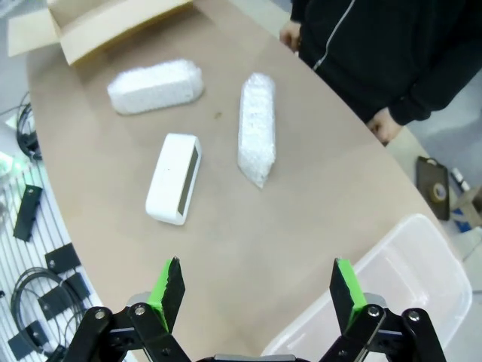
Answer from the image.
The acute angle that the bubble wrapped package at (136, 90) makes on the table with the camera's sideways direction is 11 deg.
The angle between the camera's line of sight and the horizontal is 70 deg.
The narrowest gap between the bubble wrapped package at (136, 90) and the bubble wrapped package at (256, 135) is 8.4 centimeters.
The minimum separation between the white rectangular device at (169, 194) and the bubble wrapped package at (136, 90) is 10.0 centimeters.
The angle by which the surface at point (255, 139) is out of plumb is 86 deg.
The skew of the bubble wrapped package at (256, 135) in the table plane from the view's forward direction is 1 deg.
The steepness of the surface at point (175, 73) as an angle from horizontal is 4 deg.
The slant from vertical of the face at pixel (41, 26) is 67 deg.
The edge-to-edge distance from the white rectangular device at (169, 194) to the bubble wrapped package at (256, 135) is 6.2 centimeters.
